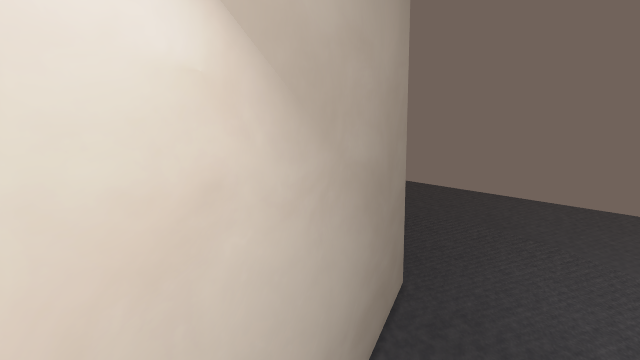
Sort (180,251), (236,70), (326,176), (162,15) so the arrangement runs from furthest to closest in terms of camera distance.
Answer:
(326,176) → (236,70) → (180,251) → (162,15)

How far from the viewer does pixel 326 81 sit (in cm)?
58.2

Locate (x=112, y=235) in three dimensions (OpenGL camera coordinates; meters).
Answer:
(-0.236, -0.063, -0.286)

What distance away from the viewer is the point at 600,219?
188.1 centimetres

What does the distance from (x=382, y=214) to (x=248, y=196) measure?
0.74 metres

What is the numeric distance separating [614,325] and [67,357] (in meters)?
2.04

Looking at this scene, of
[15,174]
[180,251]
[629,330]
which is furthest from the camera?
[629,330]

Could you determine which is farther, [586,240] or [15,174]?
[586,240]

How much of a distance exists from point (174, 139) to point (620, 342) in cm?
197.2

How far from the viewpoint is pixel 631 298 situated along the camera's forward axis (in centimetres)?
134.0

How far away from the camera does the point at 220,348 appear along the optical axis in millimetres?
444

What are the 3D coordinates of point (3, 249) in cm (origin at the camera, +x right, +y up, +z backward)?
(-27.9, -6.1, -22.1)

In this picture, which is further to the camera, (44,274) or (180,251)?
(180,251)

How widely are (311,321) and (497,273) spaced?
145.6 centimetres

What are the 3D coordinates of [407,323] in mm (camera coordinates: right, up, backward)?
(479, -786, -1376)

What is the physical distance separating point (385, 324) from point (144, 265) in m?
1.40

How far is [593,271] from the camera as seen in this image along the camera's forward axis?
1.51 metres

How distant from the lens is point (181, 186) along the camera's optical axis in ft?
1.12

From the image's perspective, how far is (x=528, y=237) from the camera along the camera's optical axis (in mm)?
1815

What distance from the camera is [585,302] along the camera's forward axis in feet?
4.44

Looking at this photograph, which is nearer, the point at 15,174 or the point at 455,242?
the point at 15,174

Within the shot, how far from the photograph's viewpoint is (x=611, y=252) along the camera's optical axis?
1.61 meters

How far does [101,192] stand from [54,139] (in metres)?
0.06
